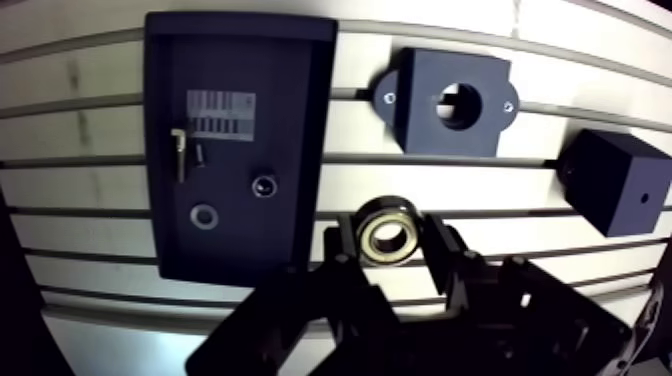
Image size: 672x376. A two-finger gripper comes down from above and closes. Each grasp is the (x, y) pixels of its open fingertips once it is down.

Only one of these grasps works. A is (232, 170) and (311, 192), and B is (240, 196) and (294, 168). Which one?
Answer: B

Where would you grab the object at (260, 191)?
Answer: [[240, 177], [292, 184]]

